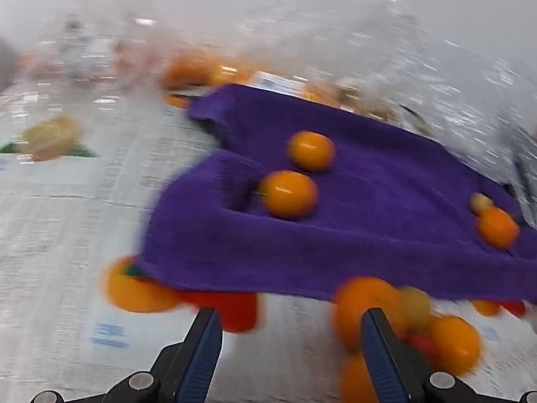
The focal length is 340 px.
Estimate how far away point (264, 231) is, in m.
0.166
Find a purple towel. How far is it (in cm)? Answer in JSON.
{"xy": [393, 216], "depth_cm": 27.7}
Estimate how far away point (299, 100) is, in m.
0.331
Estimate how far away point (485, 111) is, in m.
0.389
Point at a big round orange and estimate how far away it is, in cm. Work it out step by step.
Location: (359, 295)
Endpoints: (333, 320), (402, 301)
Apparent size = sqrt((402 - 333)^2 + (320 - 301)^2) = 72 px
Real size: about 3.6 cm
Distance = focal length * real size / apparent size = 340 * 3.6 / 72 = 17.0 cm
